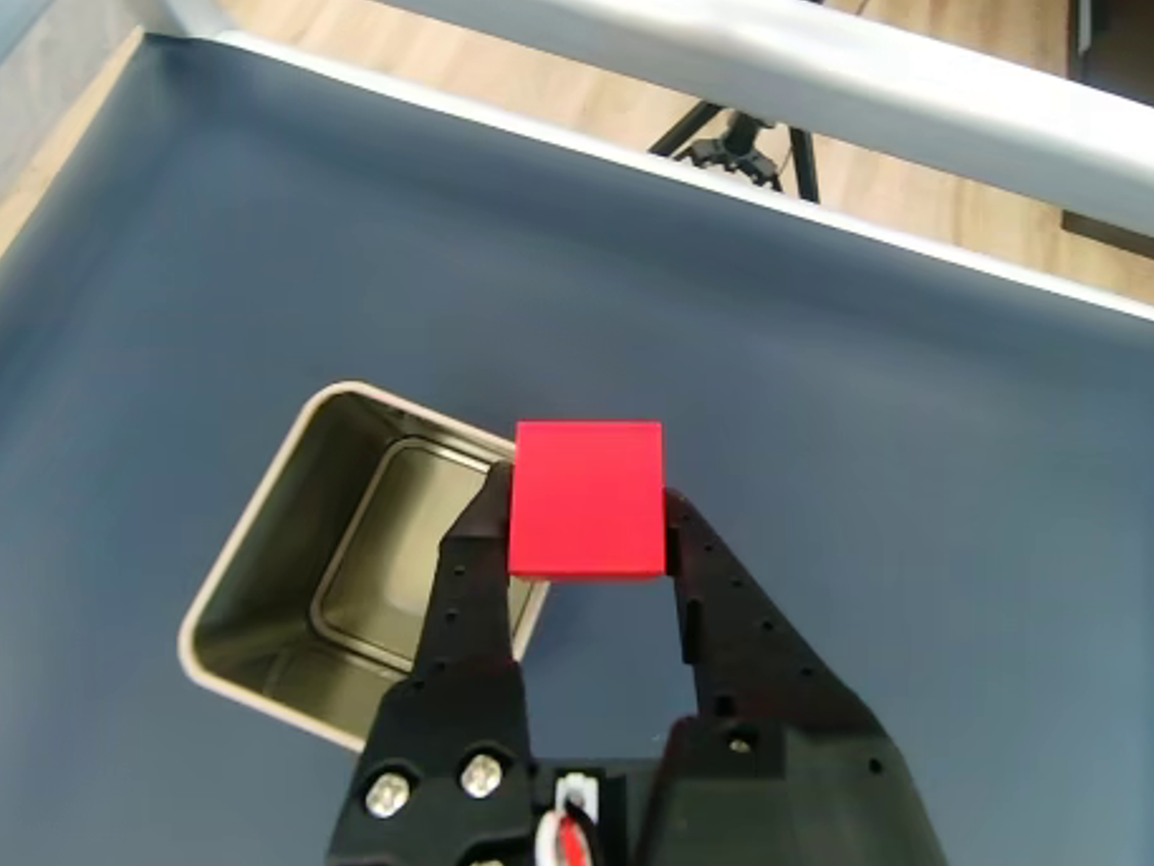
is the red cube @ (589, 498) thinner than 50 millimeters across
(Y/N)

Y

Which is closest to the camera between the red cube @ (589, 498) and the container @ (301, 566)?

The red cube

